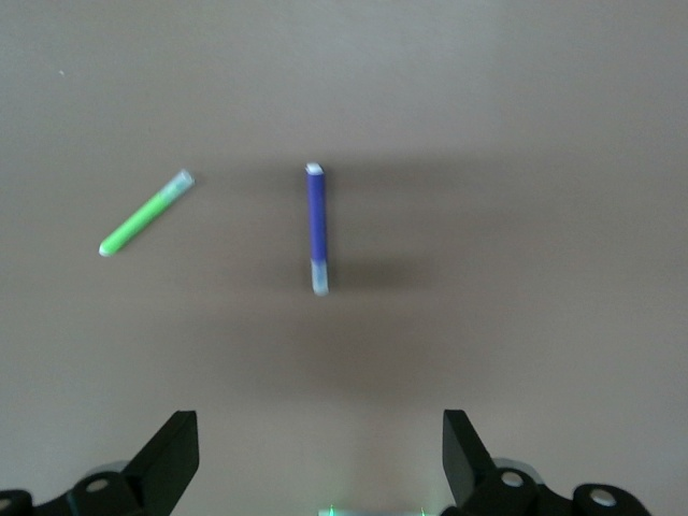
Question: How far are the fingers' ends from the green pen at x=146, y=213? A rough figure will do. Reply in plain English.
Answer: I estimate 33 cm.

Question: how much further forward from the fingertips to the purple pen at x=316, y=228
A rough figure will do. Reply in plain English.
Answer: 25 cm more.

Question: Which way to the purple pen at x=316, y=228 from the tool tip, left or right? Reply in plain English.
Answer: Should be left.

